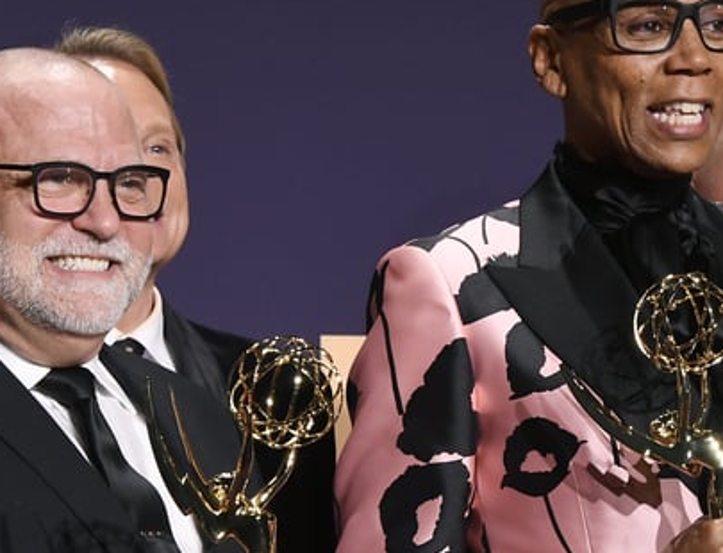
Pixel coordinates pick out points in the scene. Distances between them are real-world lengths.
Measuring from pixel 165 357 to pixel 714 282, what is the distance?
4.78 ft

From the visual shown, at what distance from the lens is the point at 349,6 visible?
700 centimetres

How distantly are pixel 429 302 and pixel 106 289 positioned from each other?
45 centimetres

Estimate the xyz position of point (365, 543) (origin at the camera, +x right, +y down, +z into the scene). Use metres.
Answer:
(0.00, 0.27, 4.41)

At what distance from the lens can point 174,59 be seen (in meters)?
6.81

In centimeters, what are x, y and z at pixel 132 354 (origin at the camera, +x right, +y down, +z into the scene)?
(-28, 10, 539)

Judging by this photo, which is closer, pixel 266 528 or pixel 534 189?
pixel 266 528

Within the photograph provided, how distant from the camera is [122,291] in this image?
4.79 metres

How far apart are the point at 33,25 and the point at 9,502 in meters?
2.22

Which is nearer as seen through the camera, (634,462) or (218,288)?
(634,462)

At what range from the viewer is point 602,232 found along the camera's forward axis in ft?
15.6

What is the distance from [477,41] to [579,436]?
2812 millimetres

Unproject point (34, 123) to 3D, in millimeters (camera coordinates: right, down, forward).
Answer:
(-359, -168, 4779)

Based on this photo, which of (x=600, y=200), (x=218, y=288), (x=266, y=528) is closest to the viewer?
(x=266, y=528)

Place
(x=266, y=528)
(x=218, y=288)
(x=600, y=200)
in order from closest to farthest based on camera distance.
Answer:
(x=266, y=528), (x=600, y=200), (x=218, y=288)

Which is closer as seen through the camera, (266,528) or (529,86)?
(266,528)

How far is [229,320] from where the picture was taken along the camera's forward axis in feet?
22.2

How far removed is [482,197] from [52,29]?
0.83 meters

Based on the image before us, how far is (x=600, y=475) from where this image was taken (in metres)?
4.34

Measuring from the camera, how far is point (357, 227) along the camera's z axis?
691 centimetres

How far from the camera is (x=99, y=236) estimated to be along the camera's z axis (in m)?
4.78

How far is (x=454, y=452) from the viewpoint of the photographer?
14.3ft

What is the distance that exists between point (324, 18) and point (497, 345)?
101 inches
